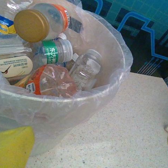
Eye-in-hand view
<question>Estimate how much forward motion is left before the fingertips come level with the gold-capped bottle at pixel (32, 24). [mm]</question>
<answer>116 mm.</answer>
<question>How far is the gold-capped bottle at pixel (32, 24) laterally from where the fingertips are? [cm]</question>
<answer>Approximately 8.6 cm to the left.</answer>
